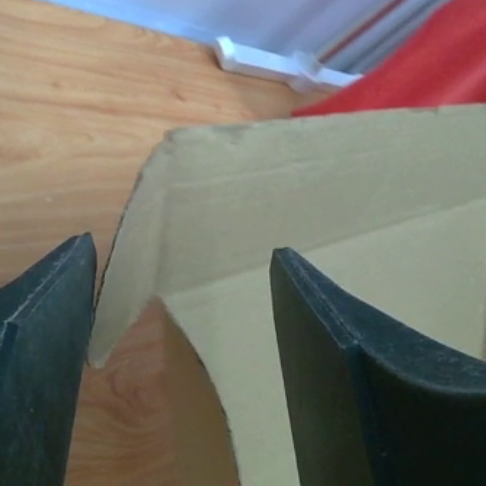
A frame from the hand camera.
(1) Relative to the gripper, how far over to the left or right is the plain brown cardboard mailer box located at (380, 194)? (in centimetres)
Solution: 8.7 centimetres to the right
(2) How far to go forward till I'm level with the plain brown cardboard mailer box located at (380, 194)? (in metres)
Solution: ~0.078 metres
